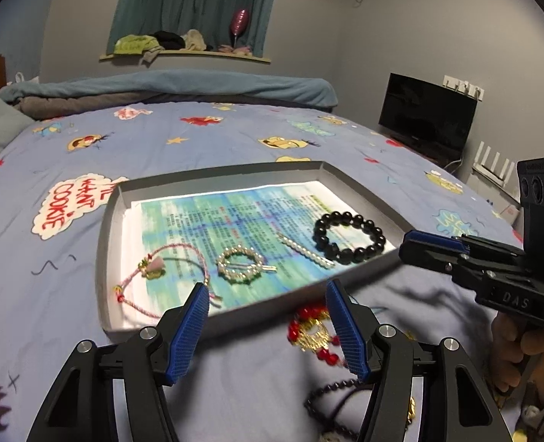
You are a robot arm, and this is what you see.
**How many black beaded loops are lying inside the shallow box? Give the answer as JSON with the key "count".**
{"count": 1}

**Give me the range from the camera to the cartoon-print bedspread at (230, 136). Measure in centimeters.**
Approx. 52 cm.

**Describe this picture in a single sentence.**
A black robotic gripper reaches over a patterned bedspread where a shallow grey box holds beaded accessories, with more beaded pieces lying beside it.

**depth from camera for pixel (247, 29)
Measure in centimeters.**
Approx. 196 cm.

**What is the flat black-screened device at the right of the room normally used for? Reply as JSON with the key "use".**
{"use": "watching videos or TV, or displaying a computer's picture"}

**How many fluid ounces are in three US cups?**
24 fluid ounces

